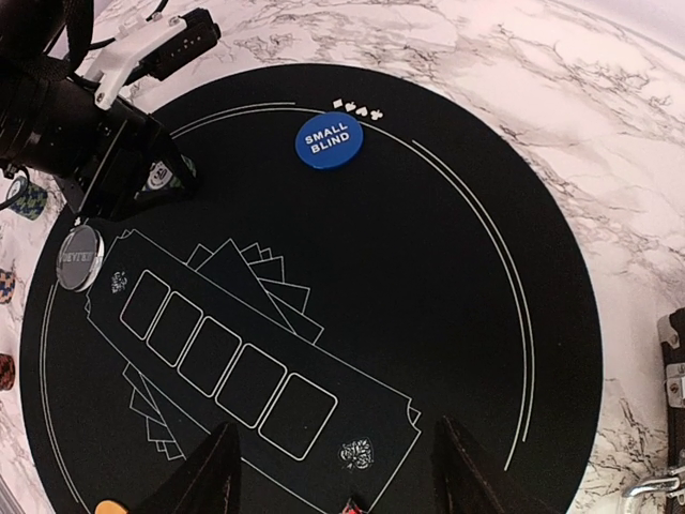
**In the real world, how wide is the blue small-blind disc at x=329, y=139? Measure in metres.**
0.048

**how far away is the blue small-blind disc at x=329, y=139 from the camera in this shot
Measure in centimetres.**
25.2

